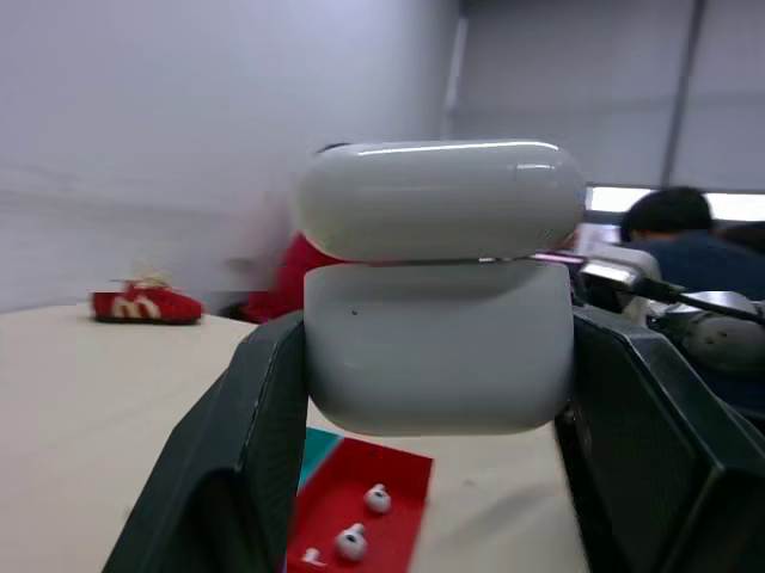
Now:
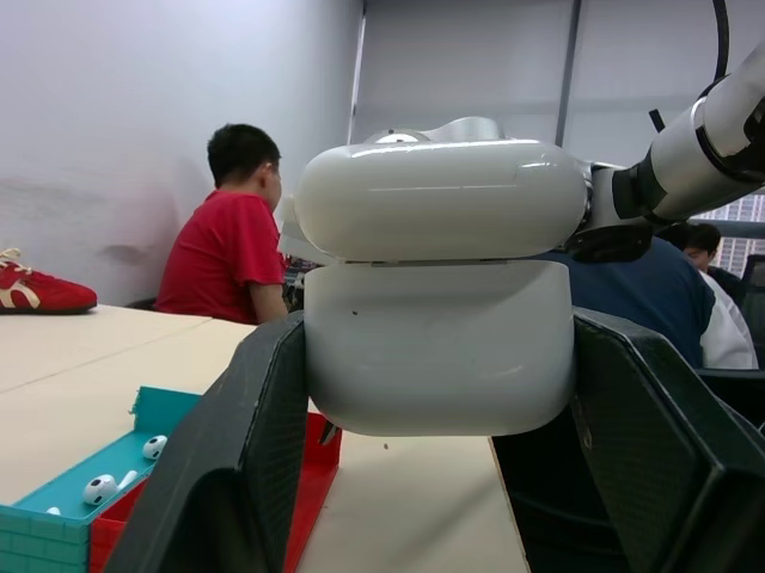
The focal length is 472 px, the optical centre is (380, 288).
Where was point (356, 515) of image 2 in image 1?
[445, 552]
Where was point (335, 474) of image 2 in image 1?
[425, 508]
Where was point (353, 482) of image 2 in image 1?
[443, 518]
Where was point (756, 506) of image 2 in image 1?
on the gripper
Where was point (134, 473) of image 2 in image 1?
hidden
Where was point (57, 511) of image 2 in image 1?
hidden
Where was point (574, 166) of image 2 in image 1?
on the gripper
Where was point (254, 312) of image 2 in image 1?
hidden
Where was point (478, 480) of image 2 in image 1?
[558, 527]
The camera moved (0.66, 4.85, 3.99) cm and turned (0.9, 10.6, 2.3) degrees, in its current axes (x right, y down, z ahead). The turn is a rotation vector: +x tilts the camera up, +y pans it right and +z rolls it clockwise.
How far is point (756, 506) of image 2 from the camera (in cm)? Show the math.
Match in image 1: it moves with the camera, so can't triangulate
Depth ≈ 5.5 cm
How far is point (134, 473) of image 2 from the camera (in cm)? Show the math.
Match in image 1: hidden, so can't triangulate
Depth ≈ 27.5 cm
